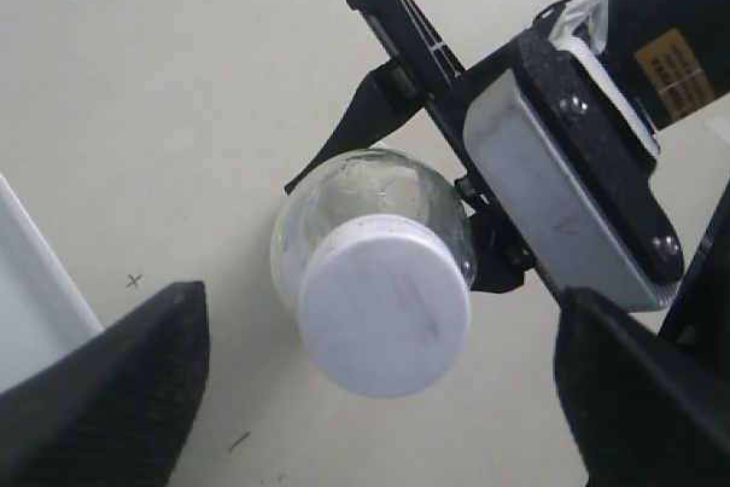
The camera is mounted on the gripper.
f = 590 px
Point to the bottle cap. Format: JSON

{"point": [384, 319]}

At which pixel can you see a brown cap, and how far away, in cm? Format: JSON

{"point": null, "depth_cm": null}

